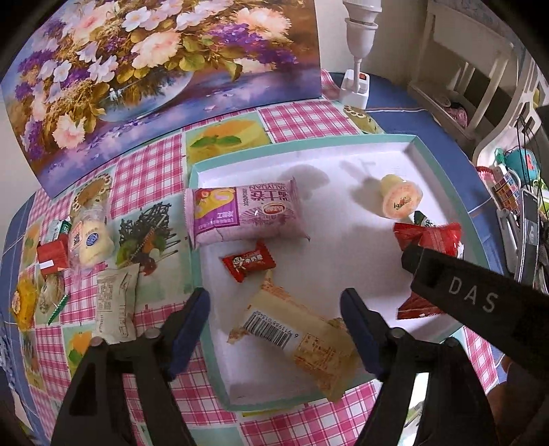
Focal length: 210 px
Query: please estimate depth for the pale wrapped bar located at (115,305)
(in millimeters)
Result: 153 mm
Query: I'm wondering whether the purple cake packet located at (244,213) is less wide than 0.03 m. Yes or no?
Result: no
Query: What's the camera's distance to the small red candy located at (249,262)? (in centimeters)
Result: 16.7 cm
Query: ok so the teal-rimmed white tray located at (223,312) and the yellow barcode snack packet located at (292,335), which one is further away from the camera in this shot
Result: the teal-rimmed white tray
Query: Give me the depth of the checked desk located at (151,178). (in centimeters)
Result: 23.7 cm
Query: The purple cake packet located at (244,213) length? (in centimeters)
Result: 9.3 cm
